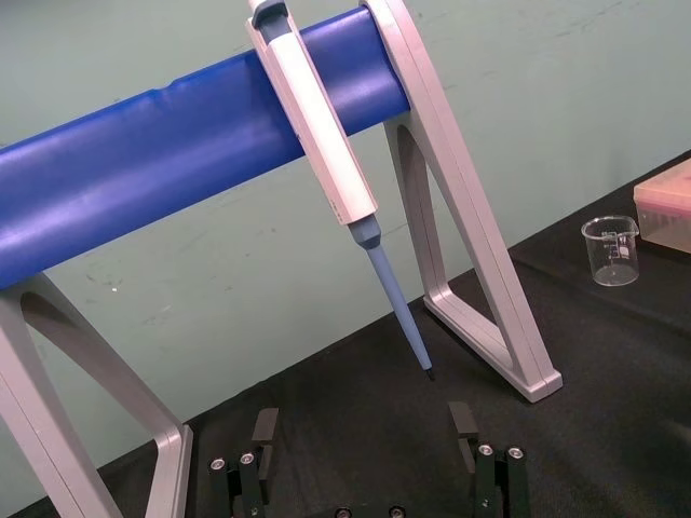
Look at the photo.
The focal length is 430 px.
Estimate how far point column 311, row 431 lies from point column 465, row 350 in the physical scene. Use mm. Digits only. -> 135
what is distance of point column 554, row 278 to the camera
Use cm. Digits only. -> 36.5
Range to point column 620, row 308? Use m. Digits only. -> 0.306
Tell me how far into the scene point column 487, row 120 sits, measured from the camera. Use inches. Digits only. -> 27.4
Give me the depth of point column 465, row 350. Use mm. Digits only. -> 337
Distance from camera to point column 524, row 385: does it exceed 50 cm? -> no
